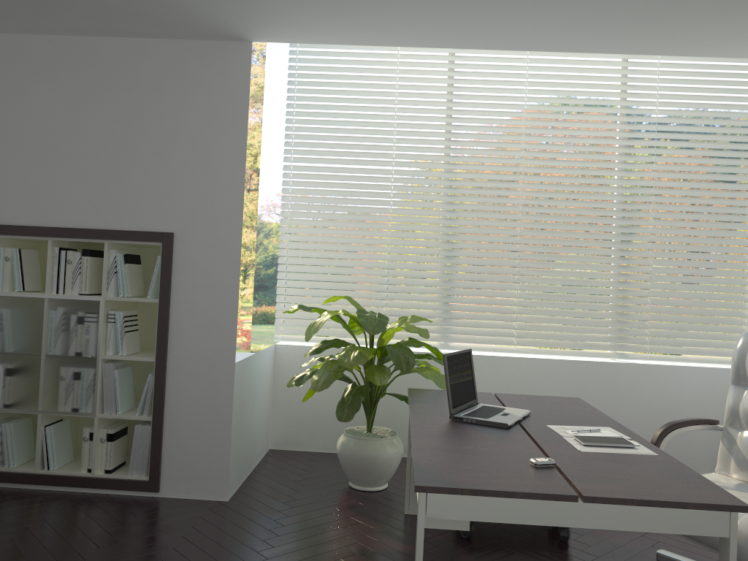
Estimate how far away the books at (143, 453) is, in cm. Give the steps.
Opposite edges: (143, 423), (143, 476)
Real size ≈ 31.7 cm
Size in pixels = 476 - 423 = 53 px
Focal length ≈ 650 px
Depth = focal length · real size / size in pixels = 650 · 31.7 / 53 = 388.8 cm
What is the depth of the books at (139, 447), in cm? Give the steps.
Opposite edges: (142, 423), (137, 477)
Real size ≈ 32.1 cm
Size in pixels = √((142 - 137)² + (477 - 423)²) = 54 px
Depth = focal length · real size / size in pixels = 650 · 32.1 / 54 = 386.4 cm
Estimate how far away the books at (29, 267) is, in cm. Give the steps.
Opposite edges: (28, 249), (33, 291)
Real size ≈ 25.9 cm
Size in pixels = √((33 - 28)² + (291 - 249)²) = 42 px
Depth = focal length · real size / size in pixels = 650 · 25.9 / 42 = 400.8 cm
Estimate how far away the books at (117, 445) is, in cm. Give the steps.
Opposite edges: (117, 423), (115, 471)
Real size ≈ 28.5 cm
Size in pixels = √((117 - 115)² + (471 - 423)²) = 48 px
Depth = focal length · real size / size in pixels = 650 · 28.5 / 48 = 385.9 cm
